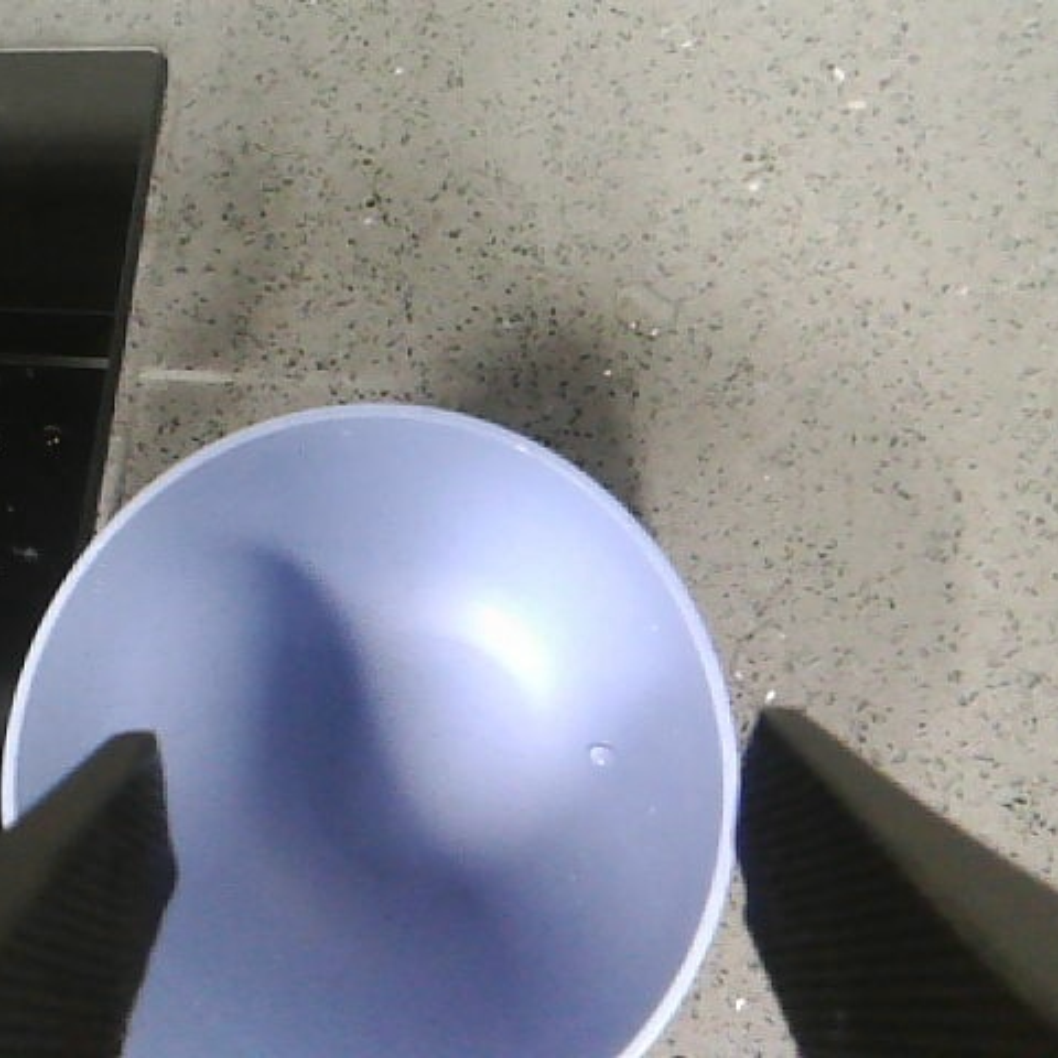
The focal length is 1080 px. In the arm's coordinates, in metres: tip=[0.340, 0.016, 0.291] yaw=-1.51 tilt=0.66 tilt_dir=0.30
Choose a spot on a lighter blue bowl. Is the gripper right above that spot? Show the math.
Lighter blue bowl: at (417, 666)
Going straight down, the gripper lands at: (575, 804)
Error right in the picture ≈ -0.039 m
Error up in the picture ≈ 0.036 m
Picture right, in the arm's axes = (cos(yaw), sin(yaw)) = (cos(-1.51), sin(-1.51)) = (0.061, -0.998)
Picture up, in the arm's axes = (-sin(yaw), cos(yaw)) = (0.998, 0.061)
Move = error right * picture right + error up * picture up = -0.039 * (0.061, -0.998) + 0.036 * (0.998, 0.061) = (0.034, 0.041) m
New position = tip + move = (0.340, 0.016) + (0.034, 0.041) = (0.374, 0.057) m
Length of the move = sqrt(0.034^2 + 0.041^2) = 0.053 m
Lined up (within 0.02 m)? 0.053 >= 0.02, so no
